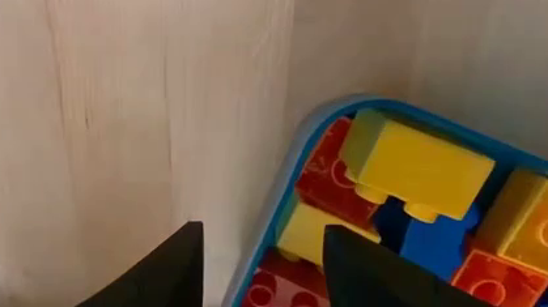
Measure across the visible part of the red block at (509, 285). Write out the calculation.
True size ≈ 3.0 cm
Opposite edges: (463, 265), (537, 298)
Apparent size = √((537 - 463)² + (298 - 265)²) = 81 px
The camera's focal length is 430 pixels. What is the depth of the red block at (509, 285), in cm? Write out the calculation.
Depth = focal length × true size / apparent size = 430 × 3.0 / 81 = 15.9 cm
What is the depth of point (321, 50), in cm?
16.0
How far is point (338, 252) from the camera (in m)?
0.092
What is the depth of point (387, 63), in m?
0.159
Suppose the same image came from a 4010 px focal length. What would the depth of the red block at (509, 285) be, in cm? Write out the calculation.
Depth = focal length × true size / apparent size = 4010 × 3.0 / 81 = 148.5 cm
